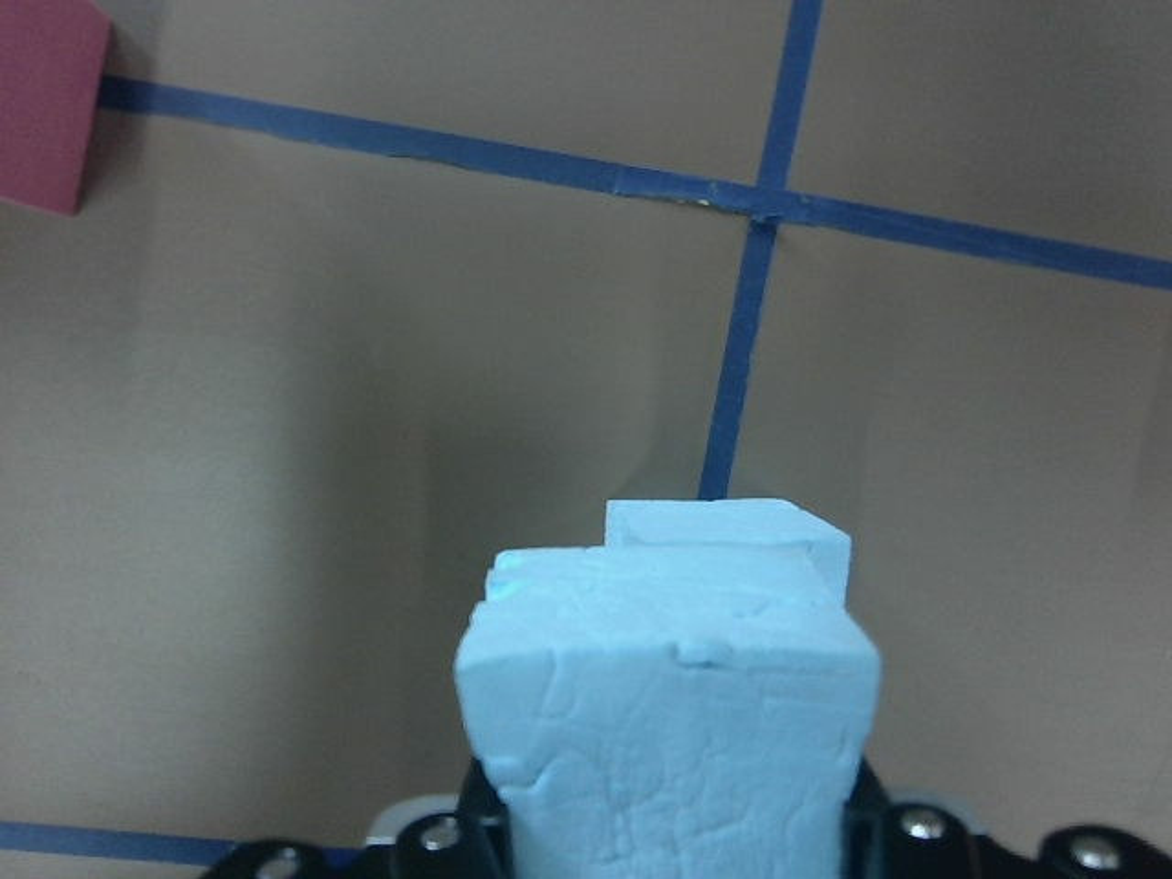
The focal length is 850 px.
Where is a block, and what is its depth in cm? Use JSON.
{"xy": [669, 696], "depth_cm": 12.2}
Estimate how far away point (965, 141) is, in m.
0.281
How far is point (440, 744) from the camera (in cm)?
28.8
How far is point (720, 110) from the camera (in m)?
0.272
